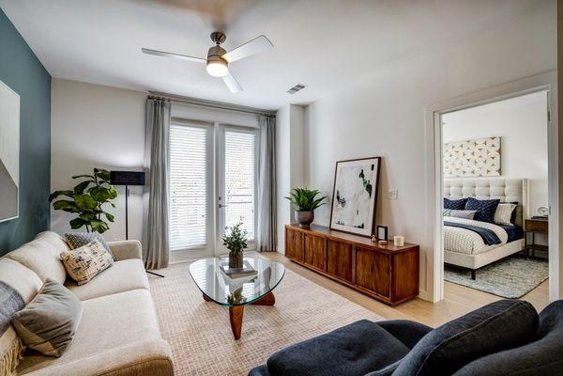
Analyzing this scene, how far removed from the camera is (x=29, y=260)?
6.10 ft

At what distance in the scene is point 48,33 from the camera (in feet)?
8.24

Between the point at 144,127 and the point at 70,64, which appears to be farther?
the point at 144,127

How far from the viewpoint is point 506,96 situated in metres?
2.32

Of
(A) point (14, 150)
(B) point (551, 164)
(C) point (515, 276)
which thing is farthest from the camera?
(C) point (515, 276)

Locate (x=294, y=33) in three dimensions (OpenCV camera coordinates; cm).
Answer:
(13, -153, 253)

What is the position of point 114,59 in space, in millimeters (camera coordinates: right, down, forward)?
(-1992, -1523, 3039)

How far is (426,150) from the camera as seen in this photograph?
9.49 ft

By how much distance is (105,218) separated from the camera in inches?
152

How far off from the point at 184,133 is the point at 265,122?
5.01ft

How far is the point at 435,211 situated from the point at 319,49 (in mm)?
2206

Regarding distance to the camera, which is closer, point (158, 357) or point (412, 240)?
point (158, 357)

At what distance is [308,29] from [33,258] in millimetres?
2991

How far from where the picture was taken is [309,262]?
13.1ft

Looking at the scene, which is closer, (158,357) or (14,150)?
(158,357)

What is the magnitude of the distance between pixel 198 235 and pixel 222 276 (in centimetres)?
212

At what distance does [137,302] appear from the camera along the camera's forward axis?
1.92 m

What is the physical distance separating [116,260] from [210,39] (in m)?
2.67

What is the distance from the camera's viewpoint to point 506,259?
4352mm

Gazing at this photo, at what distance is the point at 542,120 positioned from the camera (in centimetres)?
450

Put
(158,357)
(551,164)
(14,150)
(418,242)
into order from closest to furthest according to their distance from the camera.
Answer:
(158,357)
(551,164)
(14,150)
(418,242)

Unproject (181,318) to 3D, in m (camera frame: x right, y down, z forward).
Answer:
(-1.00, 1.30, 2.56)

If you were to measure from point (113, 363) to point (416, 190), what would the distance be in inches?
122
